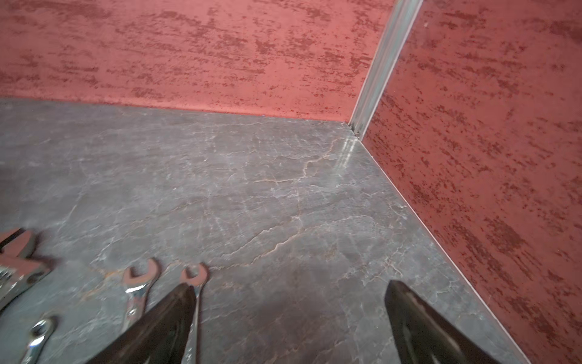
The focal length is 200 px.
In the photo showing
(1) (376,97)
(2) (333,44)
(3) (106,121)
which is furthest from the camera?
(1) (376,97)

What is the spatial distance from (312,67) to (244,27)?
0.484 feet

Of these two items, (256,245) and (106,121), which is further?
(106,121)

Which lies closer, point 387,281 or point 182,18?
point 387,281

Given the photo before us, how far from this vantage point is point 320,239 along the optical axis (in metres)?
0.236

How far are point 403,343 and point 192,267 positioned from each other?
17.5cm

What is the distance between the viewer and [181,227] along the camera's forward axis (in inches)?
8.58

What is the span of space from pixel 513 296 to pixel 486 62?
27.8 centimetres

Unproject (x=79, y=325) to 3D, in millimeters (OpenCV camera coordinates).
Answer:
(-153, 100, 150)

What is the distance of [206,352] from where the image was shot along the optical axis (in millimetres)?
150

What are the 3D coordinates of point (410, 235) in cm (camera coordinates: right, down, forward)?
(15.9, 6.8, 26.3)

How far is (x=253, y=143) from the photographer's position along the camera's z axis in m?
0.351

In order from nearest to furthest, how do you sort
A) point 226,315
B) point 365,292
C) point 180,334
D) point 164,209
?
point 180,334 < point 226,315 < point 365,292 < point 164,209

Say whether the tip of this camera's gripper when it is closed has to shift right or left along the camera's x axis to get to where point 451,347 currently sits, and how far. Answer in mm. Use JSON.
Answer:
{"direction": "right", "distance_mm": 49}

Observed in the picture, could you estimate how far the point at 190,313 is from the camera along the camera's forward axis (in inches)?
3.66

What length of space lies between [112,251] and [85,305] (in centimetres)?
4.3

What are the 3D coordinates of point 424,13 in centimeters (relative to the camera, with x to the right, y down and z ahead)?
(24.2, -27.3, 35.9)

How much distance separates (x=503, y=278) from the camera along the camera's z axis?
25.1cm

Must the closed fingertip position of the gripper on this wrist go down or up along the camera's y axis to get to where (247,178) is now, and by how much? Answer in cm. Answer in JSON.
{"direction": "up", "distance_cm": 5.1}

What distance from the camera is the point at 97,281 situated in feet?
0.560

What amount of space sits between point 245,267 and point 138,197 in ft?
0.493

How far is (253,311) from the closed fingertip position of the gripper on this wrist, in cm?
10.0

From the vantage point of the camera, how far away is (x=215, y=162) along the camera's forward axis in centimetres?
30.2

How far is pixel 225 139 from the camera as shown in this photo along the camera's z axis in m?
0.347

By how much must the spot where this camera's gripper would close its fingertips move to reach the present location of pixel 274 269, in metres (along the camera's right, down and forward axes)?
(-0.014, 0.033, 0.108)

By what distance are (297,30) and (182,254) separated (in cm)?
39.3

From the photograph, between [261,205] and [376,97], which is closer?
[261,205]
